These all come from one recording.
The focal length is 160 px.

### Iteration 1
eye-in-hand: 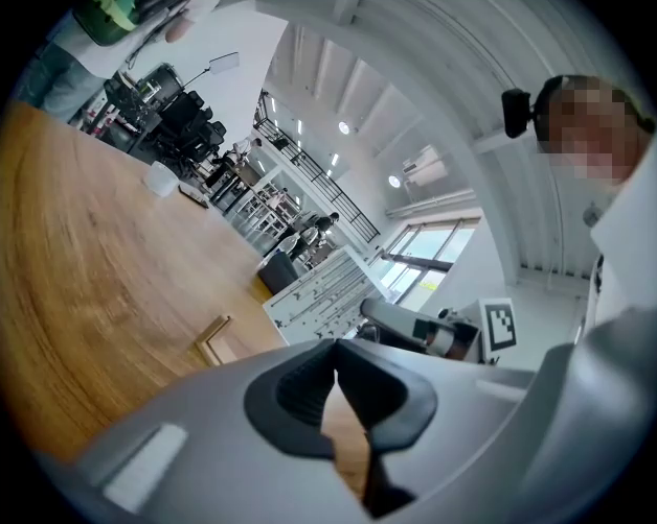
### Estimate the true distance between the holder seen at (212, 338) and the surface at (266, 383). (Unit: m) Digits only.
0.19

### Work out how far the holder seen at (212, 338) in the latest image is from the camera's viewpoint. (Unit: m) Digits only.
0.18

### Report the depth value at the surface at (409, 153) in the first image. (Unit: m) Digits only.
3.89


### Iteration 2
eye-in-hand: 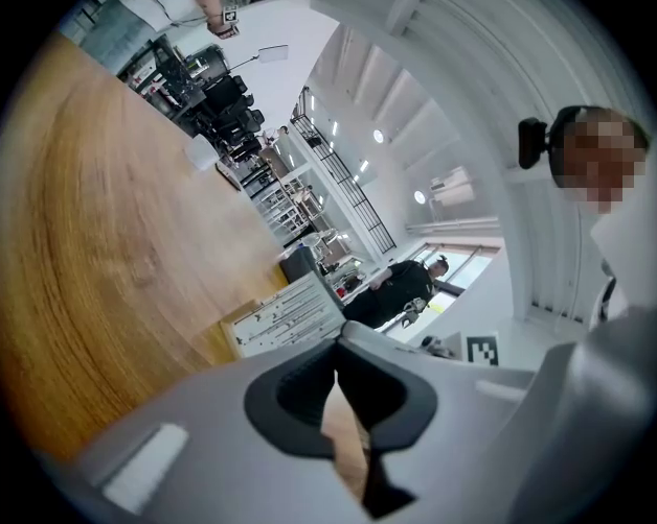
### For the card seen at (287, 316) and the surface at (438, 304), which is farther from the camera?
surface at (438, 304)

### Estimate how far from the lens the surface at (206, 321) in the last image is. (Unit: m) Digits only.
0.16

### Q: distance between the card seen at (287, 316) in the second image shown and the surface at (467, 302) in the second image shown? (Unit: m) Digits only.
3.38

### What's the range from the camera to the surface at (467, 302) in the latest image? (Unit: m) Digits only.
2.28

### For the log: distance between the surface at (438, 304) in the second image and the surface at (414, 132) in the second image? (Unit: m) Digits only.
4.89

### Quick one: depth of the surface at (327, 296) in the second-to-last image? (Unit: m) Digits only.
0.20

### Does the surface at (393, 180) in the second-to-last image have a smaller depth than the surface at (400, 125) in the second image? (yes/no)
no

